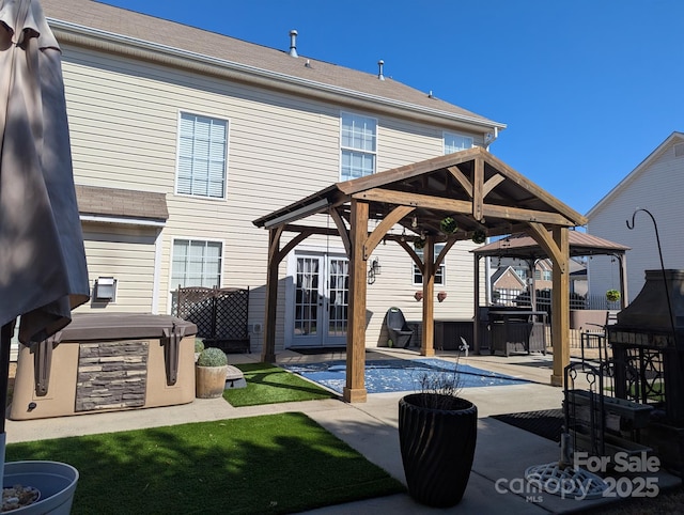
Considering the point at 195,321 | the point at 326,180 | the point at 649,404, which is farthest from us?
the point at 326,180

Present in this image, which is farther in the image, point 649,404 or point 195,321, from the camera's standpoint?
point 195,321

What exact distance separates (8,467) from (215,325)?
7.13 metres

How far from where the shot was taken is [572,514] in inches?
113

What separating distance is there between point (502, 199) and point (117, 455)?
6.88 metres

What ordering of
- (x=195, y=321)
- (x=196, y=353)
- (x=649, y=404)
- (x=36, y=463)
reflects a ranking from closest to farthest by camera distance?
1. (x=36, y=463)
2. (x=649, y=404)
3. (x=196, y=353)
4. (x=195, y=321)

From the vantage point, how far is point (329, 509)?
2816mm

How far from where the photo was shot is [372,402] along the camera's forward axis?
18.3ft

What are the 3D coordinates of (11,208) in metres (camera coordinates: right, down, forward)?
(-1.29, -0.19, 1.67)

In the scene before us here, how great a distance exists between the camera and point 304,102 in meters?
10.6

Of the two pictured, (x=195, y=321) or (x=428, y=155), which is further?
(x=428, y=155)

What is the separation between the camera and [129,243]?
320 inches

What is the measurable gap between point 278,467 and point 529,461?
214 cm

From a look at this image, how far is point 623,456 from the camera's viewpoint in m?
3.39

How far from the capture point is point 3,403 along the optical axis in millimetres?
1919

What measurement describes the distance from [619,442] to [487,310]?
7243mm

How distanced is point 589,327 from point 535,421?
38.5 ft

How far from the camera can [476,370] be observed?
809cm

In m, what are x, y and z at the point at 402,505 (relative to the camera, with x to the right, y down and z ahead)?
(0.41, 1.67, 2.88)

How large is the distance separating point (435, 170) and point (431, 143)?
20.3ft

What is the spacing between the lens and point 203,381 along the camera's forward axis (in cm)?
561

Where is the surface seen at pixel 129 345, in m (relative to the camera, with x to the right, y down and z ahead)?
(-2.50, 1.04, 5.05)

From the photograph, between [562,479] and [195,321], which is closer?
[562,479]
